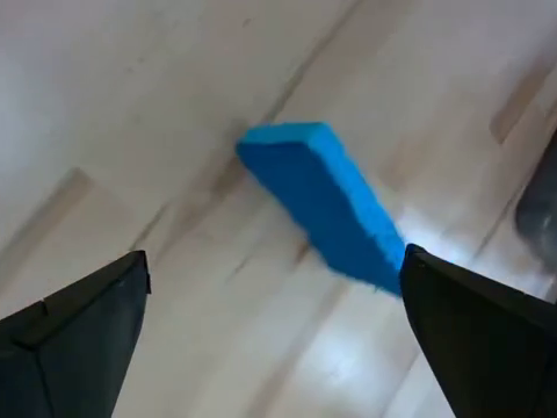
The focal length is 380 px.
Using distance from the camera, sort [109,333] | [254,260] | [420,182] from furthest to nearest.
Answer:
1. [420,182]
2. [254,260]
3. [109,333]

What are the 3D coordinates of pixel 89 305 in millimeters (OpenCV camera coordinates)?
(-36, 19, 70)

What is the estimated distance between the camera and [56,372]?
0.059m

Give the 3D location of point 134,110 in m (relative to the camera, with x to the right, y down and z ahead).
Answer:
(-0.067, -0.046, 0.170)

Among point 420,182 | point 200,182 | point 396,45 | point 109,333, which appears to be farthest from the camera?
point 420,182

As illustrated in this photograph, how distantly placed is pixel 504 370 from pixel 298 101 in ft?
0.553

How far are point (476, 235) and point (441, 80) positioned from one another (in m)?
0.126

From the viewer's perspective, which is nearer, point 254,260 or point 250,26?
point 250,26

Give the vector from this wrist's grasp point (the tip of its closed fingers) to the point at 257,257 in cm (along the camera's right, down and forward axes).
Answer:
(-1.3, 0.9, 10.6)

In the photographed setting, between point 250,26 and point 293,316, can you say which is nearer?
point 250,26

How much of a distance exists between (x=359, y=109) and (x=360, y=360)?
0.170m

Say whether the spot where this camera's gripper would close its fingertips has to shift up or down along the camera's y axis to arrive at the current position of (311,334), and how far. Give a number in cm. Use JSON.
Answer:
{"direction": "down", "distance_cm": 6.3}

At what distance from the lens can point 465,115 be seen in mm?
283

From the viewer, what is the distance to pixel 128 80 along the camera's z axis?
167 mm

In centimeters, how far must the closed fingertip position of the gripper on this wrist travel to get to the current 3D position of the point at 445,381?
4.8

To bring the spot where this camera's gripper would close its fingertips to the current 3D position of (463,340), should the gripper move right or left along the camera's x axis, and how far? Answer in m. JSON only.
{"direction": "right", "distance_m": 0.038}

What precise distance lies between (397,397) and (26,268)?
27.2 centimetres

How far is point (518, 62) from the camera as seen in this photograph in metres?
0.303

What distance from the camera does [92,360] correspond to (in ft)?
0.234

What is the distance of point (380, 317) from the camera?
273mm

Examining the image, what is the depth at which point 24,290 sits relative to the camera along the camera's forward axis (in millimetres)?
159

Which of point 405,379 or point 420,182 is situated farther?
point 405,379

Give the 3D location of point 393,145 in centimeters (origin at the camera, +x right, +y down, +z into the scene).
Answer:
(7.5, -4.1, 25.3)

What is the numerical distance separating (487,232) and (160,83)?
27.8cm

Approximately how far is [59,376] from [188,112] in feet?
0.473

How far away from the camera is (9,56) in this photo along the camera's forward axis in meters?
0.143

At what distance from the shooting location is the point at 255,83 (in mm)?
198
